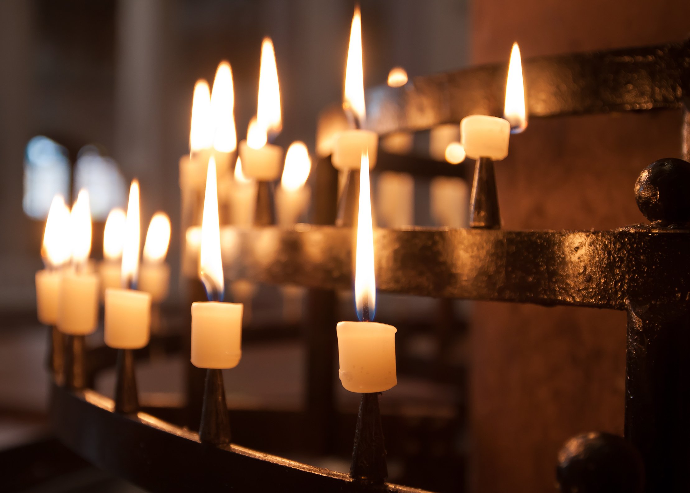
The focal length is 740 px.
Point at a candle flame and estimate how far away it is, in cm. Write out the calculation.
Pixel: (364, 251)
Opposite edges: (364, 154), (365, 321)
Size in the image = sqrt((365 - 364)**2 + (321 - 154)**2) = 167 px
Real size ~ 4.2 cm
Depth = focal length * real size / size in the image = 740 * 4.2 / 167 = 18.6 cm
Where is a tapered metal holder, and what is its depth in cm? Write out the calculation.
Pixel: (369, 443)
Opposite edges: (369, 393), (369, 483)
Size in the image = 483 - 393 = 90 px
Real size ~ 2.2 cm
Depth = focal length * real size / size in the image = 740 * 2.2 / 90 = 18.1 cm
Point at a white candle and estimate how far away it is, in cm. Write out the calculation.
Pixel: (365, 334)
Opposite edges: (363, 156), (368, 390)
Size in the image = sqrt((368 - 363)**2 + (390 - 156)**2) = 234 px
Real size ~ 5.6 cm
Depth = focal length * real size / size in the image = 740 * 5.6 / 234 = 17.7 cm
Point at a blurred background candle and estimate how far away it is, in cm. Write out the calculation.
Pixel: (127, 297)
Opposite edges: (125, 348), (135, 179)
Size in the image = sqrt((135 - 125)**2 + (348 - 179)**2) = 169 px
Real size ~ 5.3 cm
Depth = focal length * real size / size in the image = 740 * 5.3 / 169 = 23.2 cm
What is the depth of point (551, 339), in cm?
32.8
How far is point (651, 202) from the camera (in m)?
0.174
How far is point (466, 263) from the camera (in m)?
0.197
